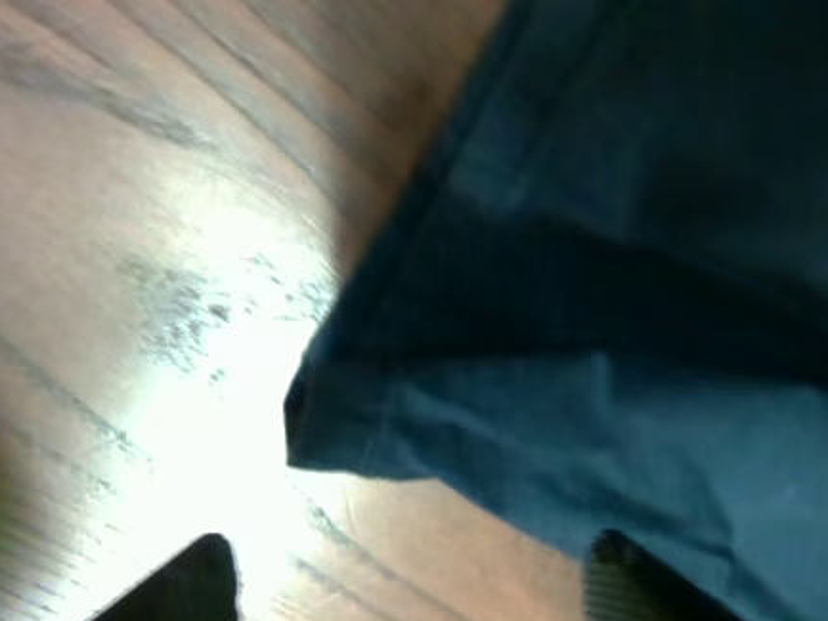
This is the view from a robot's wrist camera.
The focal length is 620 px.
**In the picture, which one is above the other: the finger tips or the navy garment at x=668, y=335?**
The navy garment at x=668, y=335 appears above the finger tips in the picture.

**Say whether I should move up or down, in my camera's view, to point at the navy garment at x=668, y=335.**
Should be up.

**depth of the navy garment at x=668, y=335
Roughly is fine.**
Close to 13 centimetres.

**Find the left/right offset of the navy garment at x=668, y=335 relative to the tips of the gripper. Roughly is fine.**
Something like 6 centimetres right.

